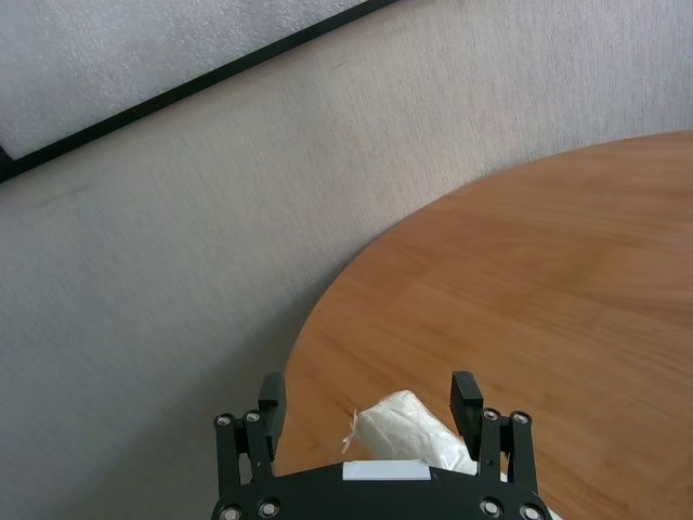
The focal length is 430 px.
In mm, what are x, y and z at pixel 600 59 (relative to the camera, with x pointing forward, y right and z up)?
(577, 355, 281)

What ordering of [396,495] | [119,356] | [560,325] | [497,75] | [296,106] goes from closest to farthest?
[396,495] < [560,325] < [296,106] < [119,356] < [497,75]

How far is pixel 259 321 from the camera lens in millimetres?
545

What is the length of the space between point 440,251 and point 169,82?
318mm

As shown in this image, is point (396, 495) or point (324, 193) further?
point (324, 193)

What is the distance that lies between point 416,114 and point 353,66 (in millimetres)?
98

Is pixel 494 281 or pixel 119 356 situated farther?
pixel 119 356

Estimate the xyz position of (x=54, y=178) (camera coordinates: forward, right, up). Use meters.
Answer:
(0.407, -0.278, 0.083)

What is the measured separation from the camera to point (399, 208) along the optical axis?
555mm

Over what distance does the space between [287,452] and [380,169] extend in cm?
34.3

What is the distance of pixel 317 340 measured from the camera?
41.8 cm

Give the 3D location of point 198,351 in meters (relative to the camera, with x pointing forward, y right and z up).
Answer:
(0.531, -0.179, -0.109)

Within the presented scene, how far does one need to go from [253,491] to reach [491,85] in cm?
55.7

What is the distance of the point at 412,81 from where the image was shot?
1.633 feet

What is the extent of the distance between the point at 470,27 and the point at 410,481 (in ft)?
1.746

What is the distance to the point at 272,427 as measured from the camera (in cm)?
14.5

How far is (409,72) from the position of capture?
0.493 m

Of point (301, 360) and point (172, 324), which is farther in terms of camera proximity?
point (172, 324)

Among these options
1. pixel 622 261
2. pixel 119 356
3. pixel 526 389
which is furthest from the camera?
pixel 119 356

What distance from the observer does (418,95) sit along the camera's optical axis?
0.507 m

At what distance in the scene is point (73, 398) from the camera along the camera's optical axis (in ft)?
1.622

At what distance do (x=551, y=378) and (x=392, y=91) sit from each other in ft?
1.171

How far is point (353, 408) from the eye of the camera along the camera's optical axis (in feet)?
1.086
